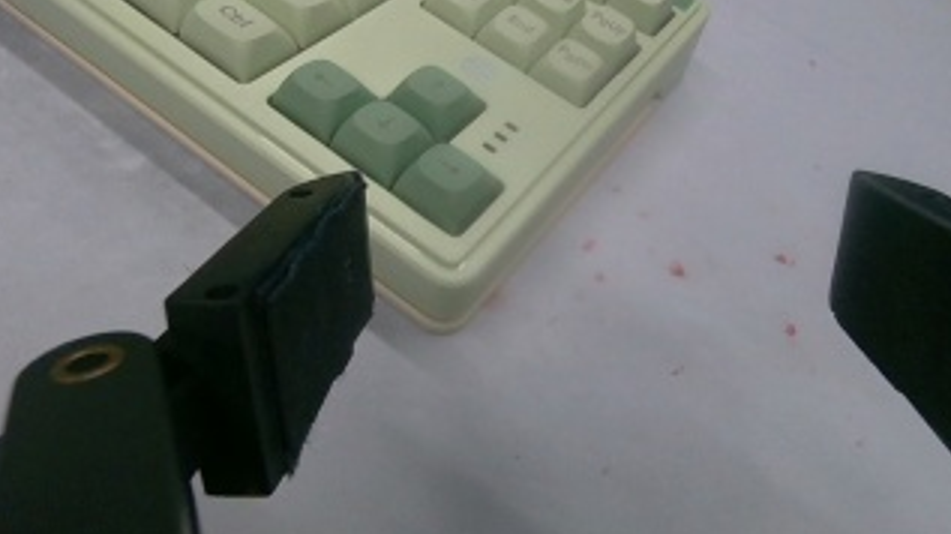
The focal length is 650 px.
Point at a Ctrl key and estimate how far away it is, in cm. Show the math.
Position in the image: (232, 34)
Endpoints: (198, 7), (271, 65)
Size in pixels = sqrt((271 - 198)^2 + (65 - 7)^2) = 93 px
Physical size: about 2.2 cm
Distance from the camera = focal length * physical size / size in pixels = 650 * 2.2 / 93 = 15.4 cm
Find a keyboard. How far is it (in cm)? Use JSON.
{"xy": [343, 4], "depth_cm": 17.9}
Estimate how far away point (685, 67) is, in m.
0.243
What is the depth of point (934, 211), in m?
0.082
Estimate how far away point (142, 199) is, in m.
0.153
